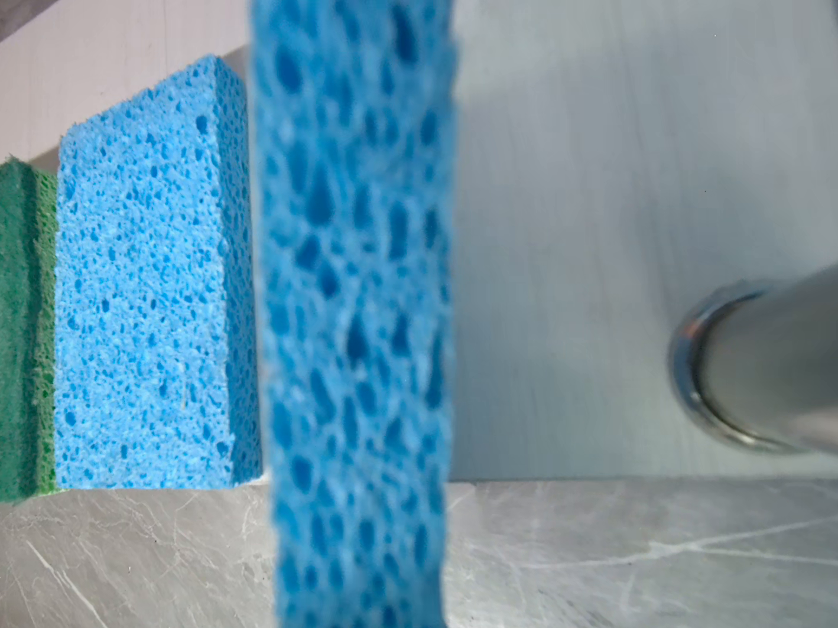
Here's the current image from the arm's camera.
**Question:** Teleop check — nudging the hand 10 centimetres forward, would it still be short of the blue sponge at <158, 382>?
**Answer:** no

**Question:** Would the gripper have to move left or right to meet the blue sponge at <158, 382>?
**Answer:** left

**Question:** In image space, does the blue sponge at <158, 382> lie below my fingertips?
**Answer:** no

